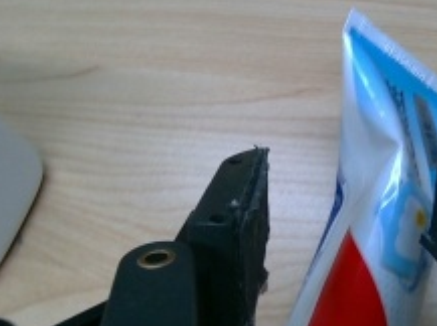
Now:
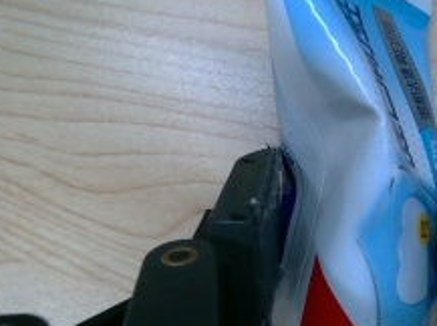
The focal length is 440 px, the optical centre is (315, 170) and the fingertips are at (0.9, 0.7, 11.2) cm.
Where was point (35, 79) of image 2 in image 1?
[134, 166]
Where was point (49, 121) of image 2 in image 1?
[141, 192]
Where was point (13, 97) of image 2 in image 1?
[119, 179]
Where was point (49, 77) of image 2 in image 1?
[142, 164]
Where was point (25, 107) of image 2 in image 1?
[126, 185]
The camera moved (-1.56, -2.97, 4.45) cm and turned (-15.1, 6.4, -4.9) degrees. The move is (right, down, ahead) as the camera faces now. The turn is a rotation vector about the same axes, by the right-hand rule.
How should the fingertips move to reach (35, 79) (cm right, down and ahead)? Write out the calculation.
Match in image 1: (134, 166)
Lens distortion: small
Without the rotation = (134, 166) rotated by (15.1, -6.4, 4.9) degrees = (70, 24)
Disparity in y = 24 - 79 = -55 px
Pixels from centre = 24 - 170 = -146 px
Depth = (focal length * move down - pixels from centre * move ahead) / disparity = (440 * (-2.97) - (-146) * 4.45) / (-55) = (-1306.8 - (-649.7)) / (-55) = -657.1 / (-55) = 11.9 cm
Right of the camera = (x - centre x) * depth / focal length = (35 - 315) * 11.9 / 440 = -7.6 cm
Down from the camera = (y - centre y) * depth / focal length = (79 - 170) * 11.9 / 440 = -2.5 cm
Offset = (right, down, depth) - fingertips = (-7.6, -2.5, 11.9) - (0.9, 0.7, 11.2) = (-8.5, -3.2, 0.7) cm
If I closed now, would that point be between the fingertips? no
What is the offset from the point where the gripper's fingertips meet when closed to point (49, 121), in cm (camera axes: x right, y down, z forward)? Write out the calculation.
Match in image 1: (141, 192)
Lens distortion: small
Without the rotation = (141, 192) rotated by (15.1, -6.4, 4.9) degrees = (79, 54)
Disparity in y = 54 - 121 = -67 px
Pixels from centre = 54 - 170 = -116 px
Depth = (focal length * move down - pixels from centre * move ahead) / disparity = (440 * (-2.97) - (-116) * 4.45) / (-67) = (-1306.8 - (-516.2)) / (-67) = -790.6 / (-67) = 11.8 cm
Right of the camera = (x - centre x) * depth / focal length = (49 - 315) * 11.8 / 440 = -7.1 cm
Down from the camera = (y - centre y) * depth / focal length = (121 - 170) * 11.8 / 440 = -1.3 cm
Offset = (right, down, depth) - fingertips = (-7.1, -1.3, 11.8) - (0.9, 0.7, 11.2) = (-8.0, -2.0, 0.6) cm
If I closed now, would that point be between the fingertips? no
